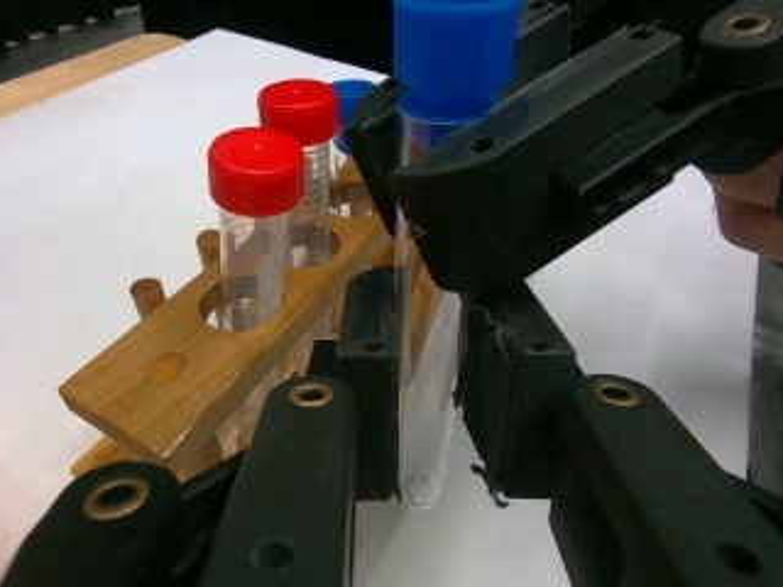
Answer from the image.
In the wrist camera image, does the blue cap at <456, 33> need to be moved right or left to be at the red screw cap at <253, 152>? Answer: Left
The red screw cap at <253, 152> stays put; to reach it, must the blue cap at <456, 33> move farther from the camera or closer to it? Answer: Farther
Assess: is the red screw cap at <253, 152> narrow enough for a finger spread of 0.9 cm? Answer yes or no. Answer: No
